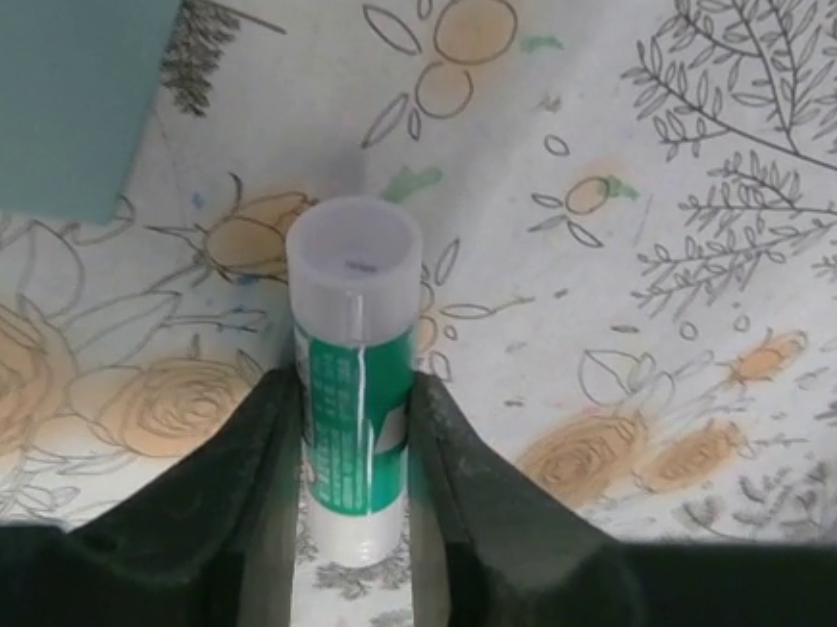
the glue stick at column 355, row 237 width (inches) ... 0.7
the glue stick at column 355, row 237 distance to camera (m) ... 0.118
